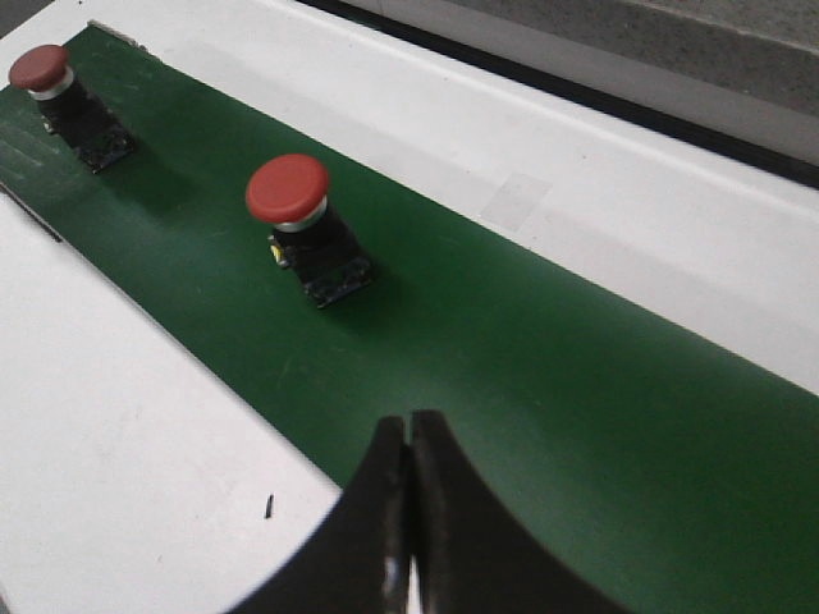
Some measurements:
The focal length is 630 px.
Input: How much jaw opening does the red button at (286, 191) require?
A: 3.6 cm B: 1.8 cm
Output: A
